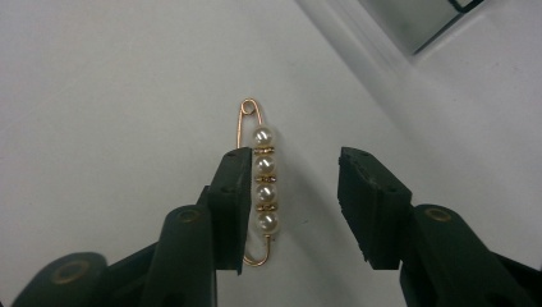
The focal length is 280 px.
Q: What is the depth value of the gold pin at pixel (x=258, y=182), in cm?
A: 13.2 cm
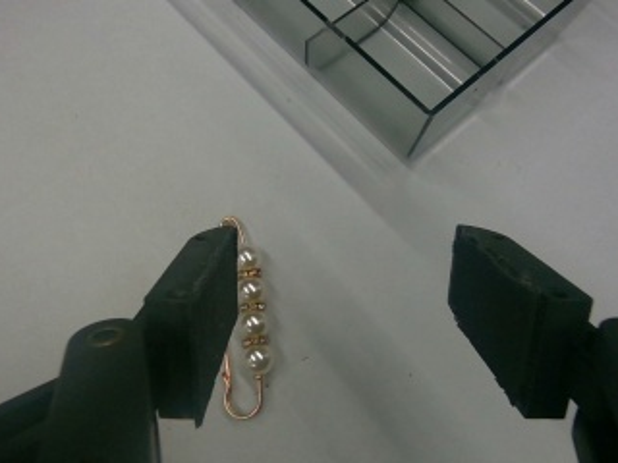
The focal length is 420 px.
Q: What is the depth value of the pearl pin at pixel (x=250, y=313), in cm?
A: 16.2 cm
